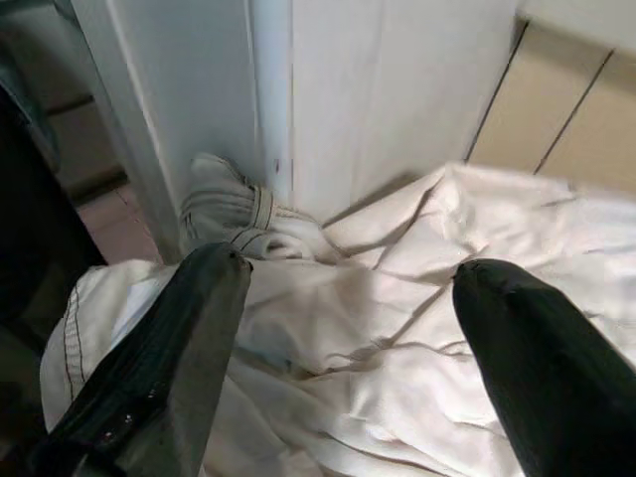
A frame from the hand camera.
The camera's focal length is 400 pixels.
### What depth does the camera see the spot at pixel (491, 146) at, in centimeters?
31.8cm

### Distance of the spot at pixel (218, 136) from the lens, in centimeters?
20.9cm

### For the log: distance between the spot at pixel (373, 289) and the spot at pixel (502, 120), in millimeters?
198mm

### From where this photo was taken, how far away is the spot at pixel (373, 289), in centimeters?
18.4cm

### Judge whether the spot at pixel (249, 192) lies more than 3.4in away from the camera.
Yep

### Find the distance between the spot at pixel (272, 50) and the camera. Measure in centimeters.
14.8cm

